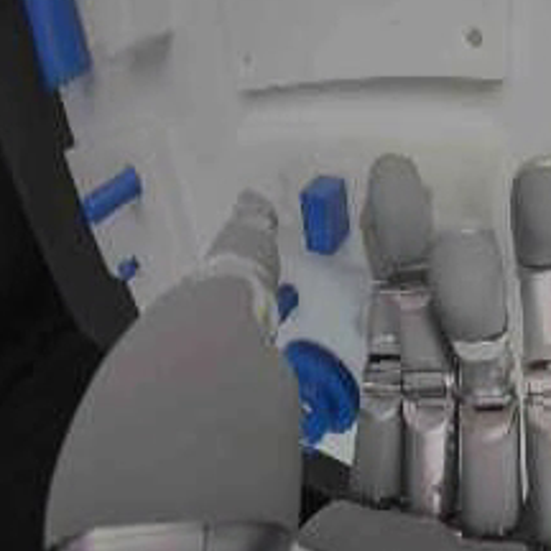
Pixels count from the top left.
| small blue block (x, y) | (322, 213) |
